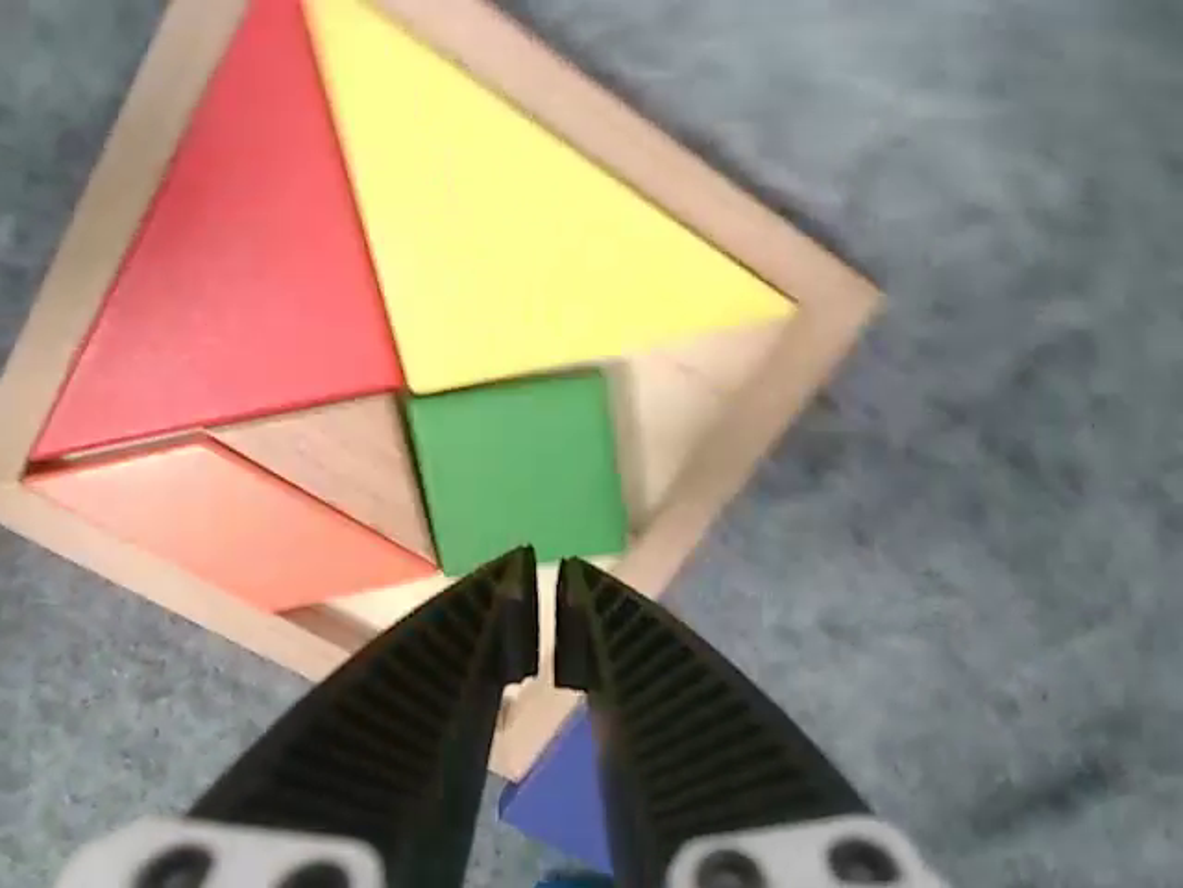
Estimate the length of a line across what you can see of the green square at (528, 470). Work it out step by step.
Physical size ≈ 3.7 cm
Endpoints: (420, 485), (616, 458)
Apparent size = sqrt((616 - 420)^2 + (485 - 458)^2) = 198 px
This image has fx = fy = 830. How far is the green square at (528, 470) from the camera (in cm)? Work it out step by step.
Depth = focal length * physical size / apparent size = 830 * 3.7 / 198 = 15.5 cm
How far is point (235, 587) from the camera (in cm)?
16.3
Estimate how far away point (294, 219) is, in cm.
14.4
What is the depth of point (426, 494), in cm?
15.7
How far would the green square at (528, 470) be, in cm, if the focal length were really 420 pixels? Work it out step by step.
Depth = focal length * physical size / apparent size = 420 * 3.7 / 198 = 7.8 cm
